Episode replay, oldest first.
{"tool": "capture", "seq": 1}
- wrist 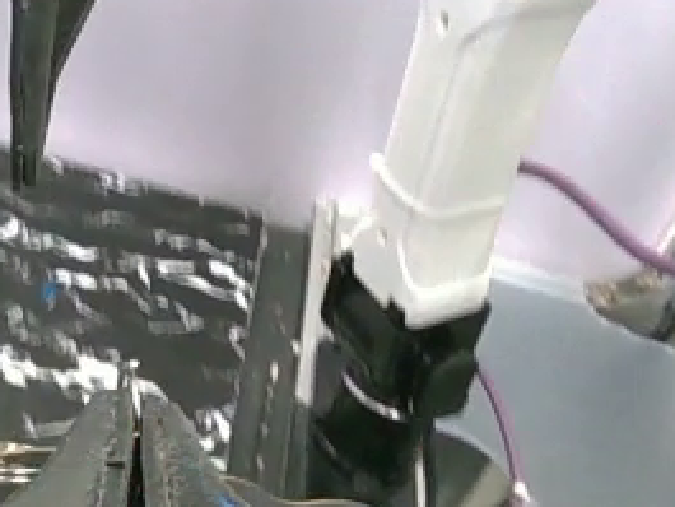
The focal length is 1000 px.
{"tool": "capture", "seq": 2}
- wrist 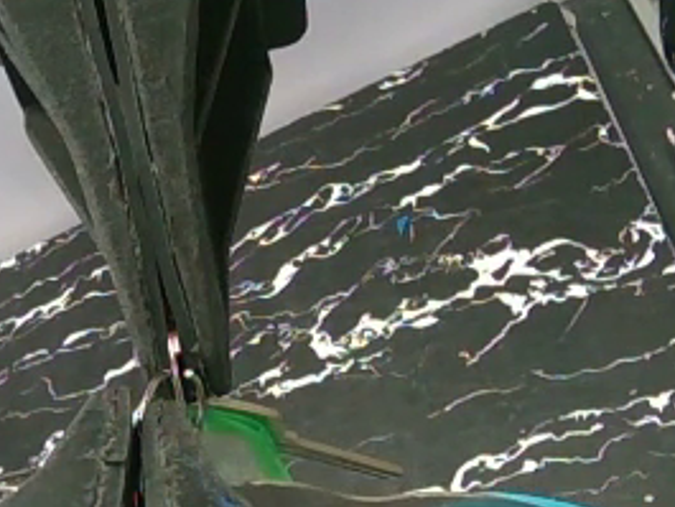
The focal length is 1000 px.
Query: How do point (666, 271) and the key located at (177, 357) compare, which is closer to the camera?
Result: Should be the key located at (177, 357).
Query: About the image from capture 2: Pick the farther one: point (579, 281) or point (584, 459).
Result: Point (579, 281) is deeper.
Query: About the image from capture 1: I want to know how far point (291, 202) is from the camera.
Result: I'd estimate 87.9 centimetres.
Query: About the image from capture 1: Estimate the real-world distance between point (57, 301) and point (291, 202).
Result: Best guess: 26.6 centimetres.
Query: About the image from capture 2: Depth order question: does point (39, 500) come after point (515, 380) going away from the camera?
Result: nope
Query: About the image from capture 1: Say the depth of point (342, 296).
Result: I'd say 57.1 centimetres.
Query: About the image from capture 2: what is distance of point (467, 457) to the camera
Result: 54.7 centimetres from the camera.
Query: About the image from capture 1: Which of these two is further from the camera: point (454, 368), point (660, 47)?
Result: I think point (660, 47).
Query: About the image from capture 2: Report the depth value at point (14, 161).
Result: 88.3 centimetres or so.
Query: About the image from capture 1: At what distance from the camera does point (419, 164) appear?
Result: 49.2 centimetres or so.
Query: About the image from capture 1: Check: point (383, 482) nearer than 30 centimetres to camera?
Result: nope
